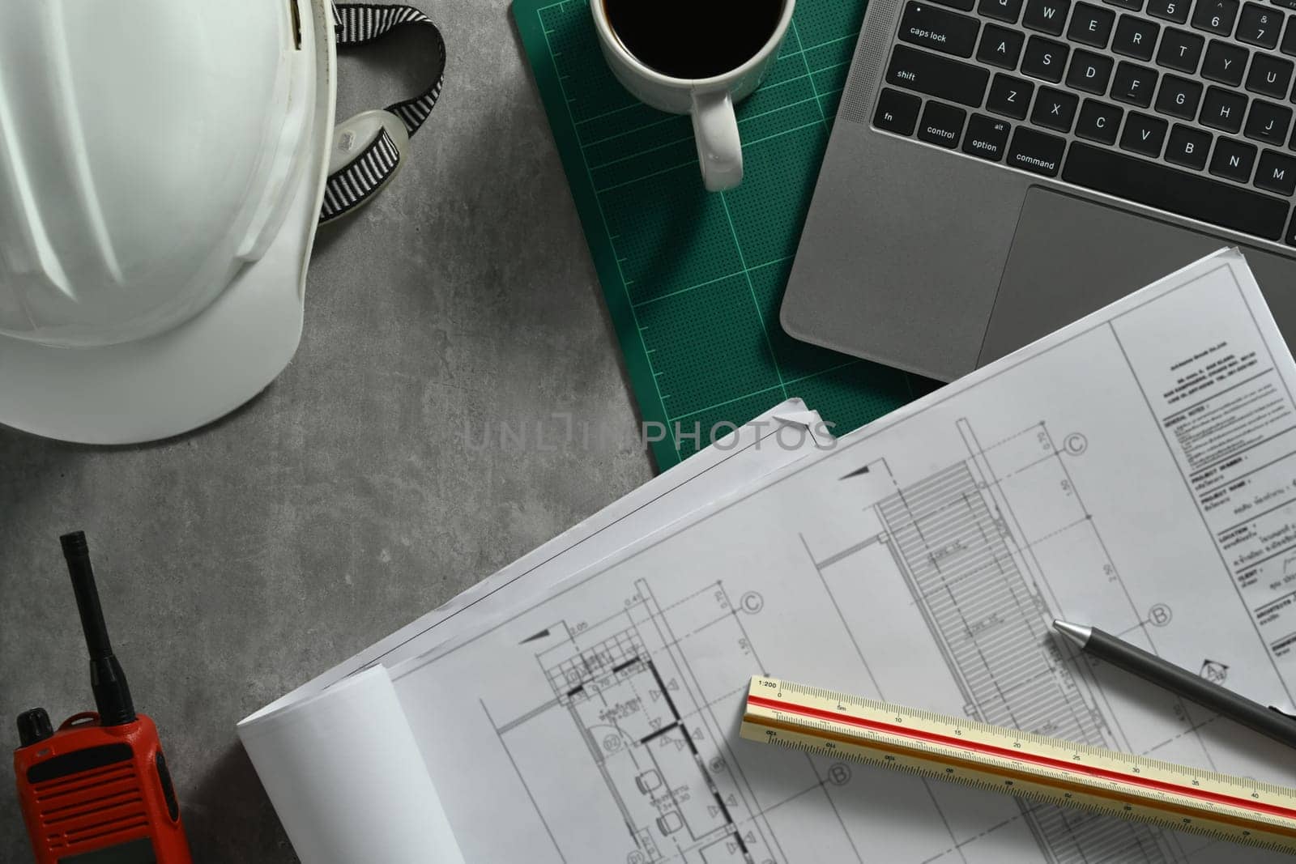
distance camera the mug handle at (717, 140)
Measure in cm. A rough figure will do. Reply in plain English.
Along the camera's viewing axis, the mug handle at (717, 140) is 47 cm out.
Estimate the true distance between the walkie talkie antenna at (97, 637) and the surface at (692, 8). Measure in cm. A rough figure will do. Reply in plain English.
Measured in 3D, the distance from the walkie talkie antenna at (97, 637) to the surface at (692, 8) is 34 cm.
Estimate the distance from the camera to the shift key at (937, 77). Measure in cm. A rough figure will do. Reply in plain English.
The estimated depth of the shift key at (937, 77) from the camera is 52 cm.
